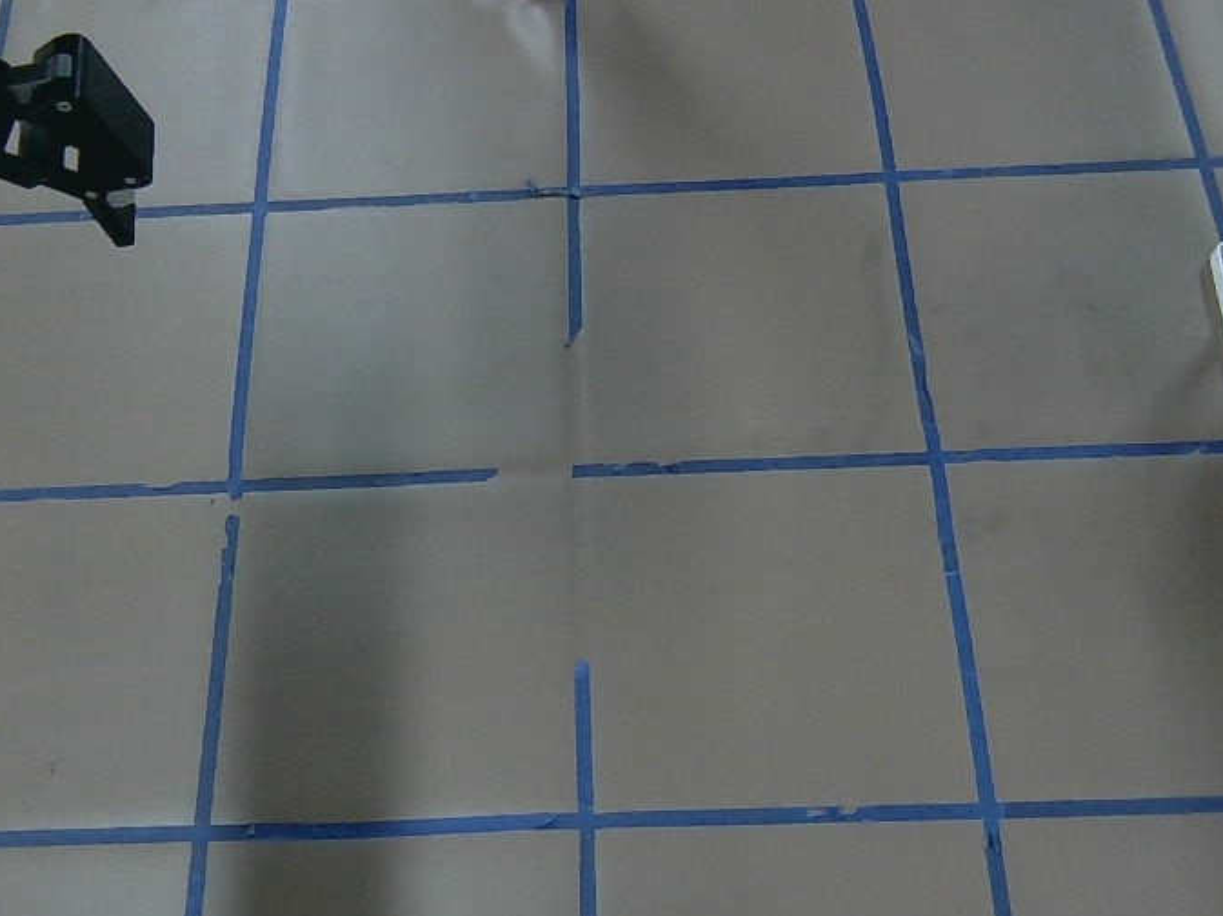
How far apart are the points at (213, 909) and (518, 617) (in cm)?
26.1
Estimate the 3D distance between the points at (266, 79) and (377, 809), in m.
0.606
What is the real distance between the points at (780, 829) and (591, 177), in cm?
51.0
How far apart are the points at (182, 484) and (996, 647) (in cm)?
56.4
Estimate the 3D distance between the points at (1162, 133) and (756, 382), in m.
0.386
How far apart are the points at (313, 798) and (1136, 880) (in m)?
0.500
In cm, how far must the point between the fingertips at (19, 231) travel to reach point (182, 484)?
37.5
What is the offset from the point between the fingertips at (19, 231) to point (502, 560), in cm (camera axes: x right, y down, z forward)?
19.4, 15.7, 31.9
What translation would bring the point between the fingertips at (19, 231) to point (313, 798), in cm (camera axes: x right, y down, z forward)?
7.7, 30.4, 25.9
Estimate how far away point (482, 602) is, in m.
0.846
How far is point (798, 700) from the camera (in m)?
0.806
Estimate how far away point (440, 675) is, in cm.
82.7
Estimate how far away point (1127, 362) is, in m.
0.898
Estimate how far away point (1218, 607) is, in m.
0.825
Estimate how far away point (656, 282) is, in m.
0.946
